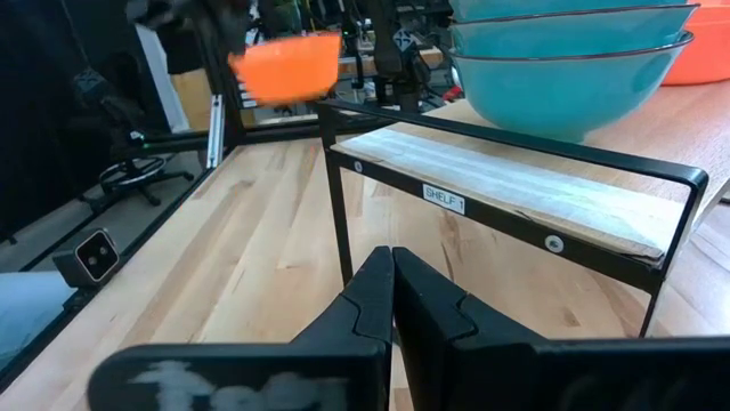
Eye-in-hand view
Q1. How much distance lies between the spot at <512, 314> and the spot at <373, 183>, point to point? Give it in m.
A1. Somewhere around 0.286 m.

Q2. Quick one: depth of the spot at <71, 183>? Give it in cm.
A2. I'd say 236.9 cm.

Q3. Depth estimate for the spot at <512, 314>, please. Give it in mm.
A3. It's roughly 298 mm from the lens.

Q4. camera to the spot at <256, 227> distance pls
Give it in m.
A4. I'd estimate 0.465 m.

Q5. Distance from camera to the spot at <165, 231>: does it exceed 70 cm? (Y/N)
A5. N.

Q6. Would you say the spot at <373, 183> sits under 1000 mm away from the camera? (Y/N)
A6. Y.

